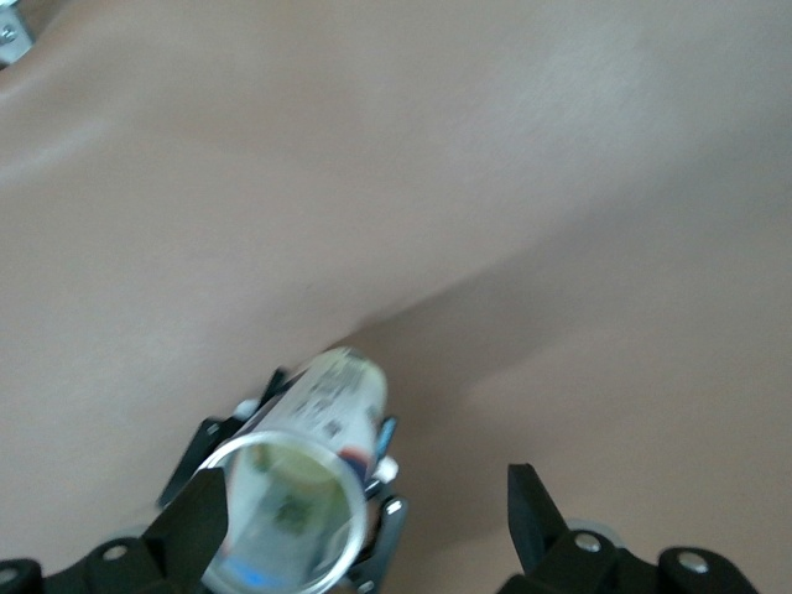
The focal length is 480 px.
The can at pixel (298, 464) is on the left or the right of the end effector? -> Left
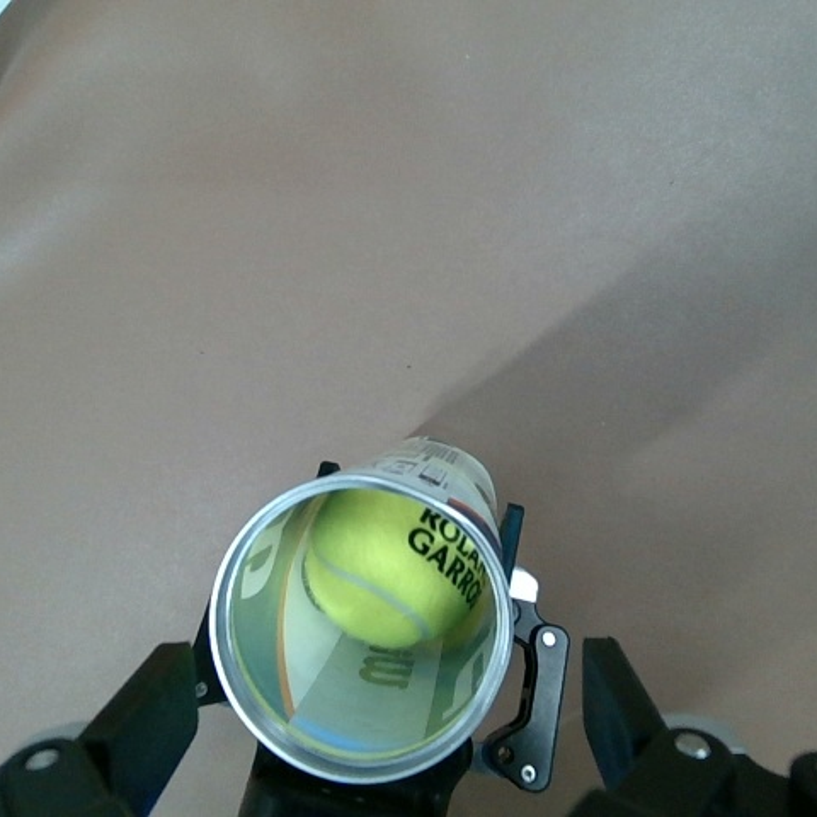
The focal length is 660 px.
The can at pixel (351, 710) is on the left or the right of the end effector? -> Left
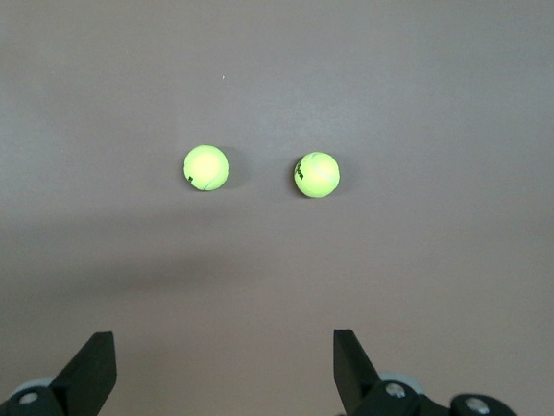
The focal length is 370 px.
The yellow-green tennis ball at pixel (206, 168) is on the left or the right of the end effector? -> Left
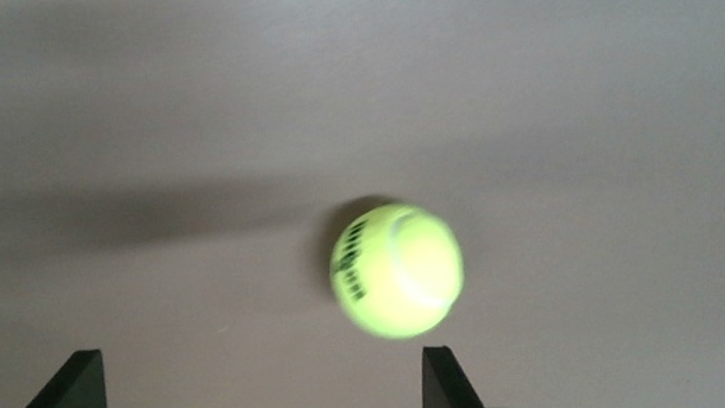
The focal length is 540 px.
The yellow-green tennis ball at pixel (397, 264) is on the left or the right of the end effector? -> Right
